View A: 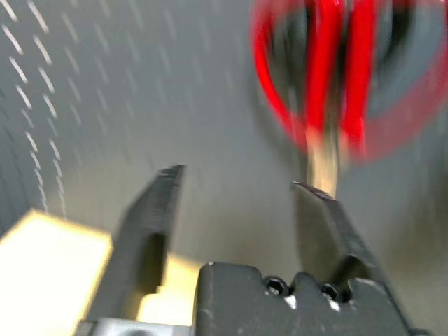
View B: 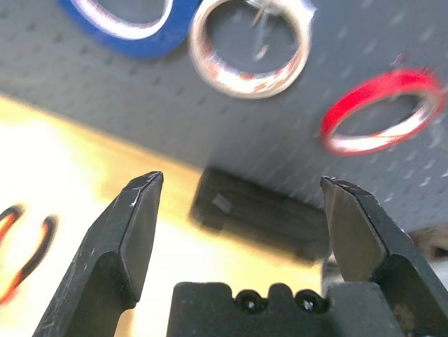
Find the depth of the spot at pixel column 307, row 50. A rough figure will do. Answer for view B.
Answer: 20 cm
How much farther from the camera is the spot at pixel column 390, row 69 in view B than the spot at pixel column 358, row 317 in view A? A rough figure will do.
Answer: 15 cm
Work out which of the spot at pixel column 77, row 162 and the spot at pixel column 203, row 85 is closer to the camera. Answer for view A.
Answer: The spot at pixel column 203, row 85
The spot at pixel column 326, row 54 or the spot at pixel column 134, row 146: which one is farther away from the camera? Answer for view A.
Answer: The spot at pixel column 134, row 146
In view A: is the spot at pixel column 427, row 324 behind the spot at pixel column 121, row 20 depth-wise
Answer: Yes
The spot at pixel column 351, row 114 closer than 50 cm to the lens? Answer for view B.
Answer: Yes
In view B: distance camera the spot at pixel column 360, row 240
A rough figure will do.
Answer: 9 cm
